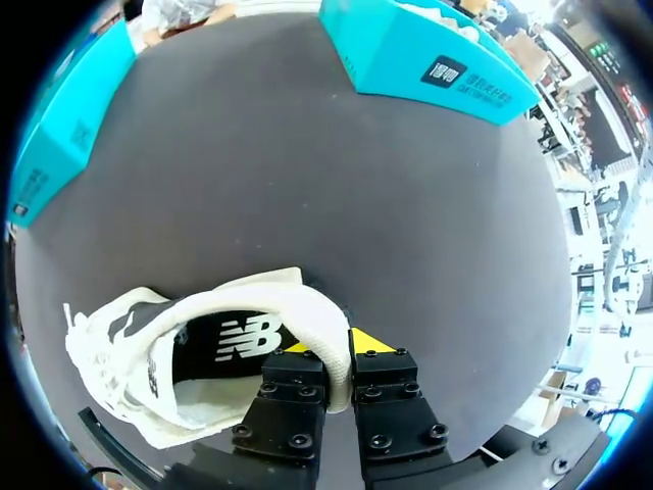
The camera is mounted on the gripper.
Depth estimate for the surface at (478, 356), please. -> The surface at (478, 356) has a depth from the camera of 227 mm.
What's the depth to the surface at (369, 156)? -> The scene depth at the surface at (369, 156) is 215 mm.
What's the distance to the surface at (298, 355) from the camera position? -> The distance from the camera to the surface at (298, 355) comes out to 86 mm.
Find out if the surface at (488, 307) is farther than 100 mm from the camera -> Yes
